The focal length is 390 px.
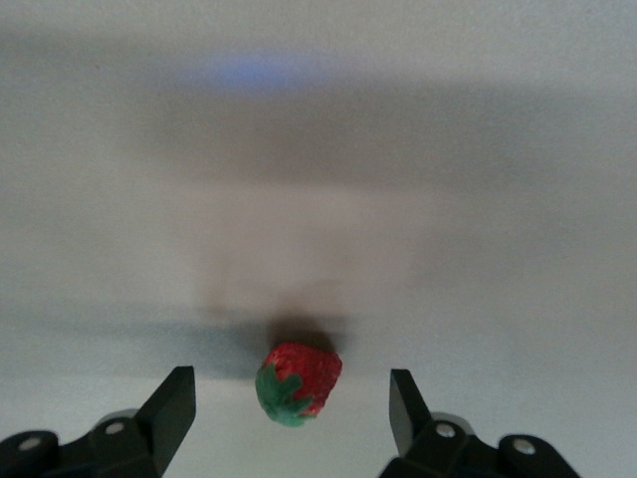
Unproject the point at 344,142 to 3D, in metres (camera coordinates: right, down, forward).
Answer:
(0.008, -0.033, 0.129)

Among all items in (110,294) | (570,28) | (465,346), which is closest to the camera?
(570,28)

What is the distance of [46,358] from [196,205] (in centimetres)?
10.0

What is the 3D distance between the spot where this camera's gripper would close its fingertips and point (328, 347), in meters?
0.02

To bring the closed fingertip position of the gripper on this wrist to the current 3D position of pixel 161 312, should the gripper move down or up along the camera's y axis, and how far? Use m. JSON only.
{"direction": "up", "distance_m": 0.031}

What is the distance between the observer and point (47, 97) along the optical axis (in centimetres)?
11.3

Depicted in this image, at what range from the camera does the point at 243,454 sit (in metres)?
0.21

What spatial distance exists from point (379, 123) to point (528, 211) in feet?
0.23

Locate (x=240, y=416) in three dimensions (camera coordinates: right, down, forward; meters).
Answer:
(-0.040, 0.088, 0.191)

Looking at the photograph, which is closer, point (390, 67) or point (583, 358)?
point (390, 67)

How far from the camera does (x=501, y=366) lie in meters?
0.19

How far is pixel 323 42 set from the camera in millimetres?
113

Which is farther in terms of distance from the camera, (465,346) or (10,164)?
(465,346)

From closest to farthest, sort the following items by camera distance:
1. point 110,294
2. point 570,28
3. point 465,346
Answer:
point 570,28 → point 110,294 → point 465,346

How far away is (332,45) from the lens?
0.11 m

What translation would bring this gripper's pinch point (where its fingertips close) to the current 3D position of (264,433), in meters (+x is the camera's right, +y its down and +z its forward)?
(-0.019, 0.041, 0.036)

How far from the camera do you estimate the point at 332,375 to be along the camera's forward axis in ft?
0.53

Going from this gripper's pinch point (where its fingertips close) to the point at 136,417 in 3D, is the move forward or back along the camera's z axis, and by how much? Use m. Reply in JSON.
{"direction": "back", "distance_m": 0.048}

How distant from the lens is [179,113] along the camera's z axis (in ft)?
0.39

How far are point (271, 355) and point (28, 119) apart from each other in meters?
0.12

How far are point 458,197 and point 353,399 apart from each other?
11.4cm

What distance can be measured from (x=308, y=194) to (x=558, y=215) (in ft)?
0.33

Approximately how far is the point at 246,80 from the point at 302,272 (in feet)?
0.24

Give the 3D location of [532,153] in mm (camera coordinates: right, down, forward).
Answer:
(76, -31, 137)

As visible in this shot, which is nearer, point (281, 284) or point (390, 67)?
point (390, 67)

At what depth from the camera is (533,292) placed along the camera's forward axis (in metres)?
0.17

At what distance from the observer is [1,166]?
122mm
